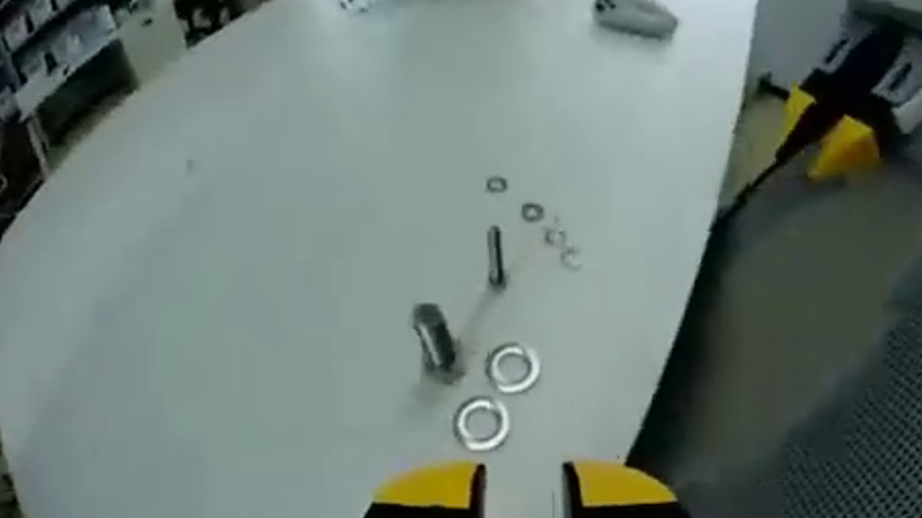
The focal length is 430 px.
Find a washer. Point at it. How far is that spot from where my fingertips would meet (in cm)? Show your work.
Where the fingertips would meet: at (507, 436), depth ≈ 12.4 cm
Washer: at (482, 405), depth ≈ 27.2 cm
Forward = object depth - fingertip depth = 27.2 - 12.4 = 14.8 cm
Right of the fingertips ≈ -1.9 cm
Down from the fingertips ≈ 3.8 cm
Distance = √(forward² + right² + down²) = √(14.8² + (-1.9)² + 3.8²) = 15.4 cm
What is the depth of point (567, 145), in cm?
42.5
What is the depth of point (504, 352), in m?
0.29
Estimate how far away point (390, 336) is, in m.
0.30
